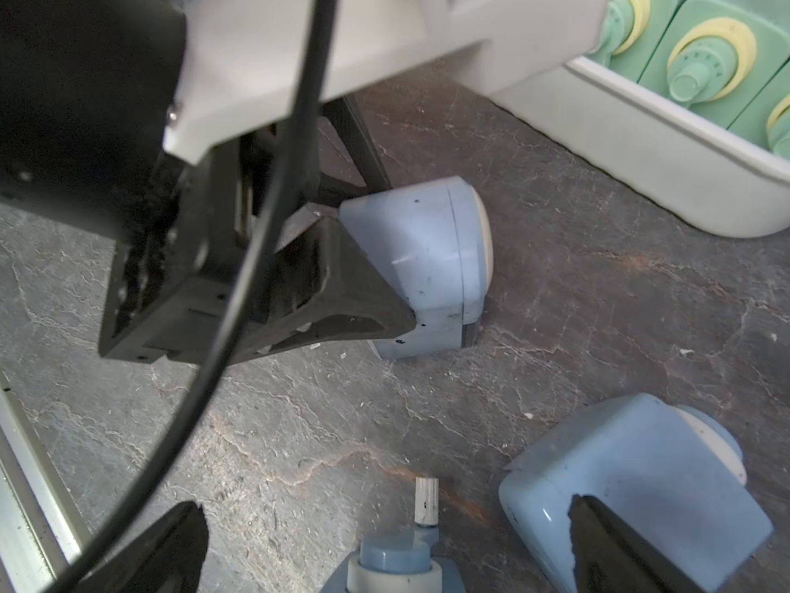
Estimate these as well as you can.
**How far apart are the jaw tips and the white storage box at pixel (739, 192)?**
Around 231 millimetres.

